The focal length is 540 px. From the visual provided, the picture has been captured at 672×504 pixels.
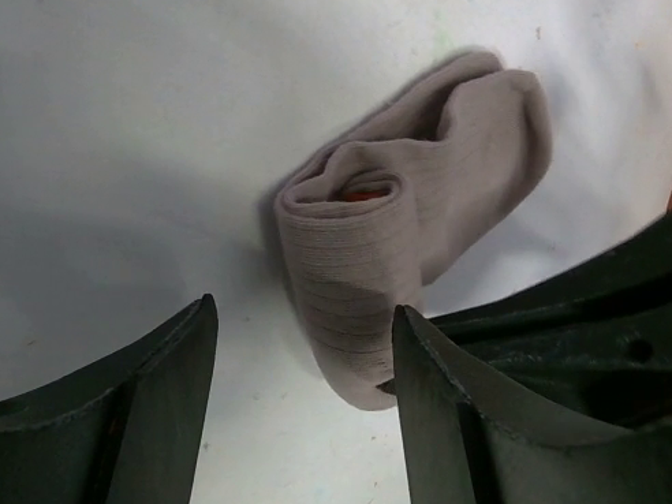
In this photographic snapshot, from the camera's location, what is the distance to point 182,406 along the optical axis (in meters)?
0.11

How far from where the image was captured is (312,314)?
0.17 m

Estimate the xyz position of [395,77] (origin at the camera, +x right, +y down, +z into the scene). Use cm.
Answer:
(1.9, -5.7, 17.5)

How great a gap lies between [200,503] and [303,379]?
6.0cm

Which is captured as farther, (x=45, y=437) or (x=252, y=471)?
(x=252, y=471)

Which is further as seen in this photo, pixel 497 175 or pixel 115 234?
pixel 497 175

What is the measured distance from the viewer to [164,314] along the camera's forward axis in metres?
0.15

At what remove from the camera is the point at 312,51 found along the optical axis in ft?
0.49

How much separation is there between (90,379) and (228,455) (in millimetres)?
123

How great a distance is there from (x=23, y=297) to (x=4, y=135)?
38 mm

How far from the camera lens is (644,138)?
356 mm

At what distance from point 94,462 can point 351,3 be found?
133mm

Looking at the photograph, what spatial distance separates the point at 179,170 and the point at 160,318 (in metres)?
0.04

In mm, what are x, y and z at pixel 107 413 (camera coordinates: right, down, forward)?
(-33, 23, 76)

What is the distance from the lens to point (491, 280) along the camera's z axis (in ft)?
0.95

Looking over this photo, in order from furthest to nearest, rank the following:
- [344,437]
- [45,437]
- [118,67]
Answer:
[344,437], [118,67], [45,437]

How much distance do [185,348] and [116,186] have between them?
0.143 feet

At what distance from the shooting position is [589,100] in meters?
0.28

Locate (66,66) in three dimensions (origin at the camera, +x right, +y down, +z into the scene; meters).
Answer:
(-0.056, -0.039, 0.109)

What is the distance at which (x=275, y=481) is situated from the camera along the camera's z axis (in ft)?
0.74

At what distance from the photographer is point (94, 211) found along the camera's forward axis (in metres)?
0.13

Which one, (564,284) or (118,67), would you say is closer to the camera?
(118,67)

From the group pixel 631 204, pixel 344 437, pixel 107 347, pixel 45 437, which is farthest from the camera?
pixel 631 204
